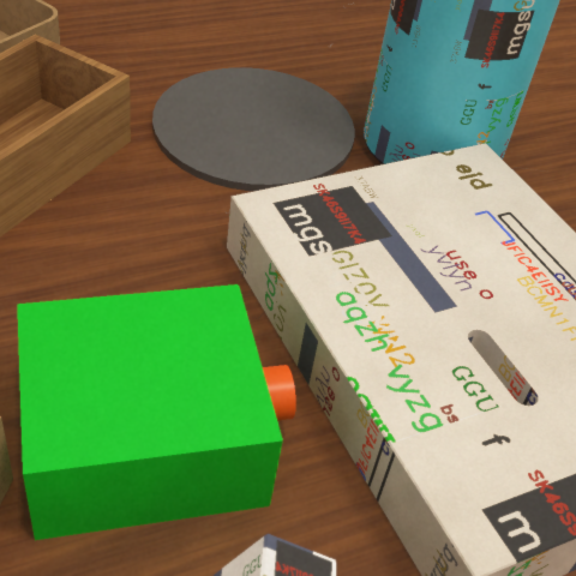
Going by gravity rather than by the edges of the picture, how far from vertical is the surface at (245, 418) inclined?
90 deg
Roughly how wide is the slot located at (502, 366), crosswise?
0.3 inches
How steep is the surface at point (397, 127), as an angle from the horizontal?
90 deg
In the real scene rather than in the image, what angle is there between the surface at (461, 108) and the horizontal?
90 deg
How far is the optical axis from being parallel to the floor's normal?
46 deg
